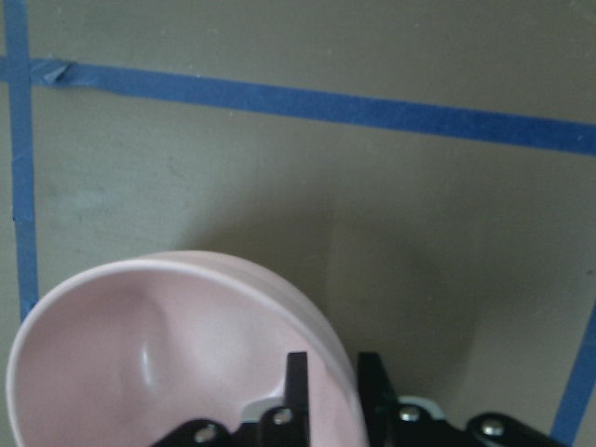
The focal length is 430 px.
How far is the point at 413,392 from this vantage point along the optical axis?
17.8 cm

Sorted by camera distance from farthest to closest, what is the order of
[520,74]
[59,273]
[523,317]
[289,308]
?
[59,273] → [523,317] → [520,74] → [289,308]

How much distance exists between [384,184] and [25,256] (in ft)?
0.521

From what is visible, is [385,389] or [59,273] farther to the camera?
[59,273]

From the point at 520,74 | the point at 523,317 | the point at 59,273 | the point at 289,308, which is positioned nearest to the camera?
the point at 289,308

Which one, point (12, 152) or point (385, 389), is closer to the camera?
point (385, 389)

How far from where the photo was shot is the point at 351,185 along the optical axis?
16.0 cm

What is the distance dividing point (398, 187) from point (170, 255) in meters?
0.083

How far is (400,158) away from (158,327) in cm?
11.4

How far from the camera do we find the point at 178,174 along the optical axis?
170 millimetres

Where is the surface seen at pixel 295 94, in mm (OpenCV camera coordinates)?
(-1, -47, 155)

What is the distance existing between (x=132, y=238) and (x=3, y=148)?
6.6 cm

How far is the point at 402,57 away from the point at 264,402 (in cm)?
14.1

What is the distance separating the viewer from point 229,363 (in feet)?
0.578

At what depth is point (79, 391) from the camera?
15.6 centimetres

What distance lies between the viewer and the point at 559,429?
0.562 ft

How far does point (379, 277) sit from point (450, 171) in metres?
0.047

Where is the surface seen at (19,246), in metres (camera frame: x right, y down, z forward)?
(-0.124, 0.009, 0.191)

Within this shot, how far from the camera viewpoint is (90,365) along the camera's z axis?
6.21 inches

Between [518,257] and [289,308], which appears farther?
[518,257]

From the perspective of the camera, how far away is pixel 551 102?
0.142m

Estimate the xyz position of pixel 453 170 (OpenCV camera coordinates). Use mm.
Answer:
(55, -19, 153)

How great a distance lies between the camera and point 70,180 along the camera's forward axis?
0.178 meters
